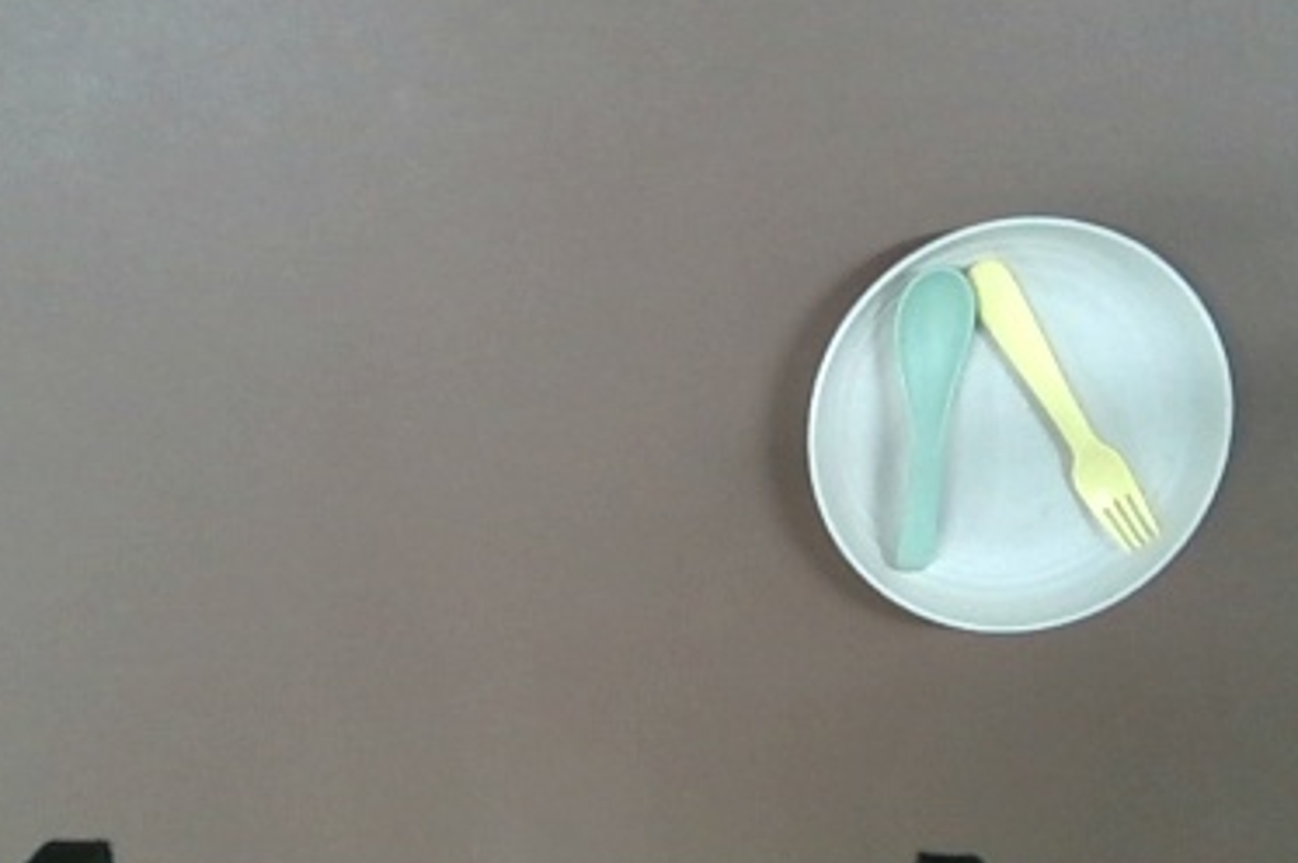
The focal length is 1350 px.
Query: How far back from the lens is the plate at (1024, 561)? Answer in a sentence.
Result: The plate at (1024, 561) is at a depth of 0.661 metres.
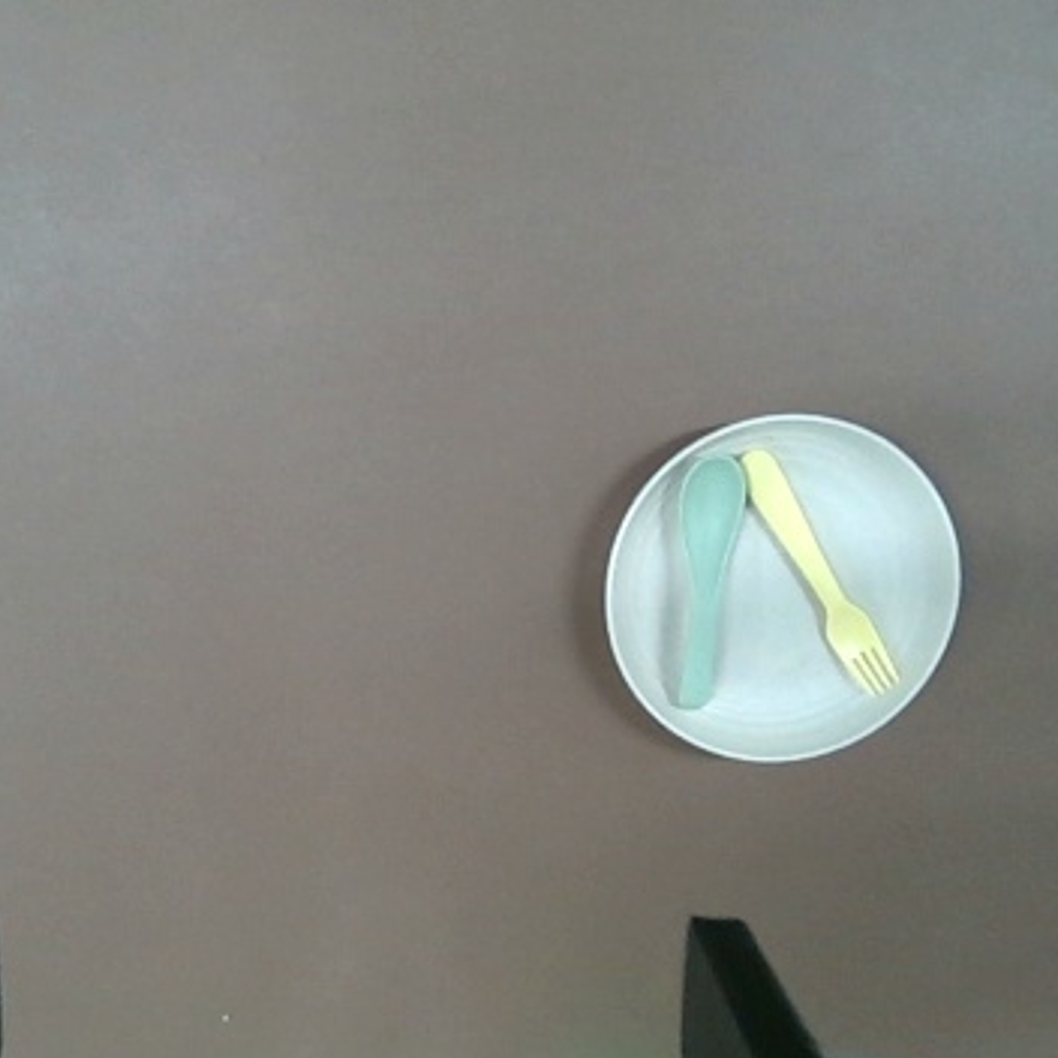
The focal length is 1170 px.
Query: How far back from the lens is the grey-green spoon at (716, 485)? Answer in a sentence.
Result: The grey-green spoon at (716, 485) is at a depth of 0.645 metres.
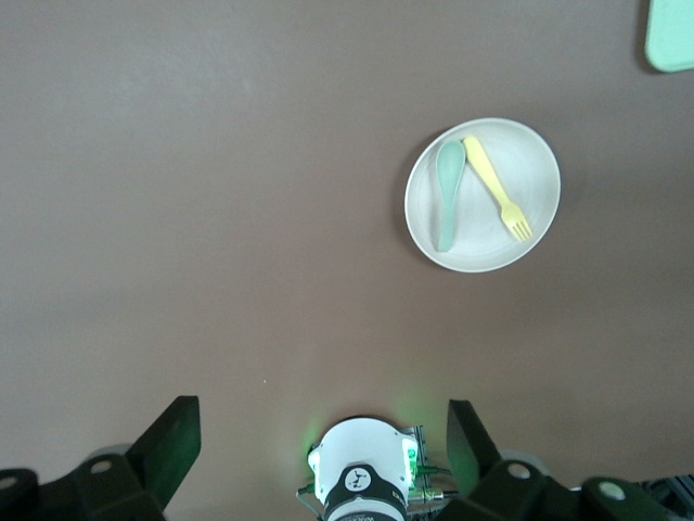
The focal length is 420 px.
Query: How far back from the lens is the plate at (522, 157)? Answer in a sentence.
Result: The plate at (522, 157) is at a depth of 0.533 metres.
